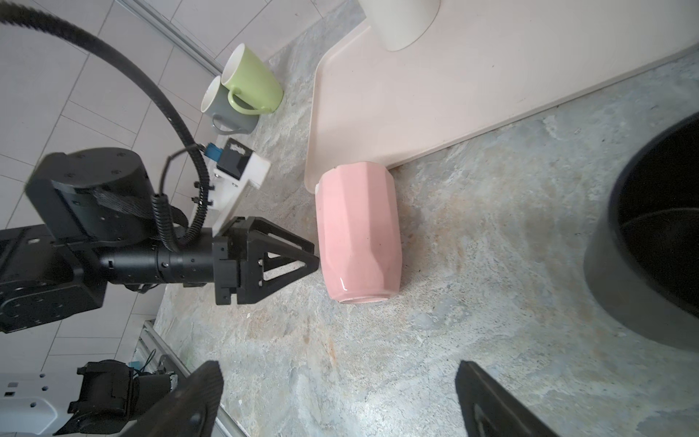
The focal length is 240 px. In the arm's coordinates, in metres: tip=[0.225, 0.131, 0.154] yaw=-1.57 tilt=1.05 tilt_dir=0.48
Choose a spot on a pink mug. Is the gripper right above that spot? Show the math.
Pink mug: at (355, 190)
Where the gripper would land: (452, 360)
Error right in the image: about -0.041 m
Error up in the image: about 0.130 m
Image right, in the arm's axes = (cos(yaw), sin(yaw)) = (cos(-1.57), sin(-1.57)) = (0.001, -1.000)
Image up, in the arm's axes = (-sin(yaw), cos(yaw)) = (1.000, 0.001)
Move = error right * image right + error up * image up = -0.041 * (0.001, -1.000) + 0.130 * (1.000, 0.001) = (0.130, 0.041) m
Target = tip + move = (0.225, 0.131) + (0.130, 0.041) = (0.355, 0.172) m
Distance to move = sqrt(0.130^2 + 0.041^2) = 0.136 m
Lined up (within 0.02 m)? 0.136 >= 0.02, so no
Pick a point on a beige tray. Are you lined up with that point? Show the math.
Beige tray: at (503, 58)
Where the gripper would land: (452, 360)
Error right in the image: about 0.095 m
Error up in the image: about 0.254 m
Image right, in the arm's axes = (cos(yaw), sin(yaw)) = (cos(-1.57), sin(-1.57)) = (0.001, -1.000)
Image up, in the arm's axes = (-sin(yaw), cos(yaw)) = (1.000, 0.001)
Move = error right * image right + error up * image up = 0.095 * (0.001, -1.000) + 0.254 * (1.000, 0.001) = (0.254, -0.095) m
Target = tip + move = (0.225, 0.131) + (0.254, -0.095) = (0.479, 0.036) m
Distance to move = sqrt(0.254^2 + (-0.095)^2) = 0.271 m
Lined up (within 0.02 m)? 0.271 >= 0.02, so no
